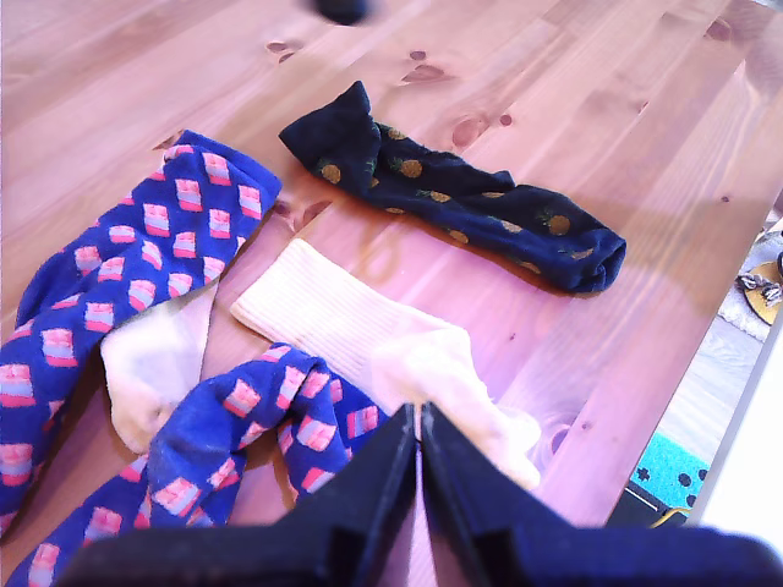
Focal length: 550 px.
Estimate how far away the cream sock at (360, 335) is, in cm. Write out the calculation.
True size ≈ 20.7 cm
Edge pixels: (259, 279), (539, 435)
Size in pixels = √((539 - 259)² + (435 - 279)²) = 321 px
Depth = focal length × true size / size in pixels = 550 × 20.7 / 321 = 35.5 cm
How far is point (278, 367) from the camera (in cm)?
28.1
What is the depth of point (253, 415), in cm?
28.0
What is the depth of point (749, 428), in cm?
34.3
